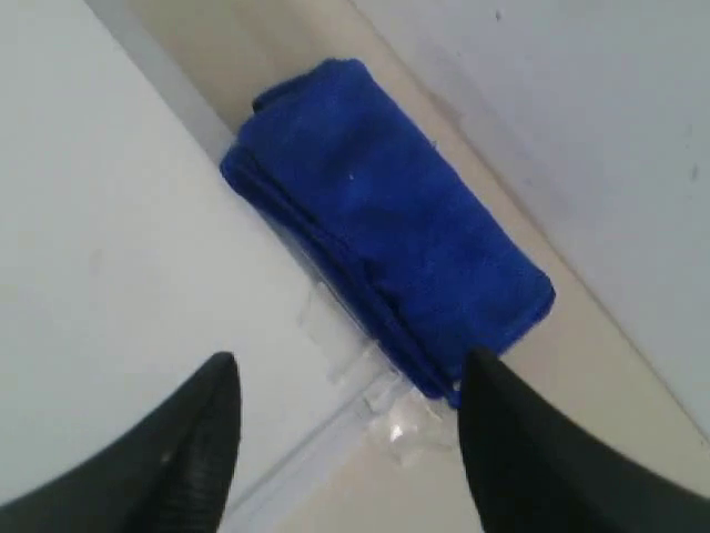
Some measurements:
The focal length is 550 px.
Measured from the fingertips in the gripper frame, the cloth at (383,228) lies 1 centimetre to the right, 0 centimetres up and 10 centimetres forward.
